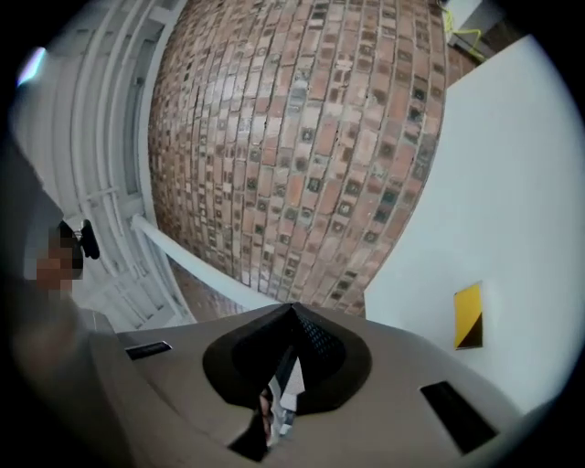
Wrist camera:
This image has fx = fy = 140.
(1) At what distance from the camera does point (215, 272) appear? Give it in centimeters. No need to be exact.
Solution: Roughly 74 centimeters from the viewpoint.
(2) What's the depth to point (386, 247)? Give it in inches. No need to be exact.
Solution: About 20 inches from the camera.
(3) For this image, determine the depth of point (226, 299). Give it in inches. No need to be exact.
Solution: 46 inches from the camera.
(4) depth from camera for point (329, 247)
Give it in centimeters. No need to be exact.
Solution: Point (329, 247) sits about 61 centimeters away.
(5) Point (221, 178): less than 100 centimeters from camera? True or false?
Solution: true
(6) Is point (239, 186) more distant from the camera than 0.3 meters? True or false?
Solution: true
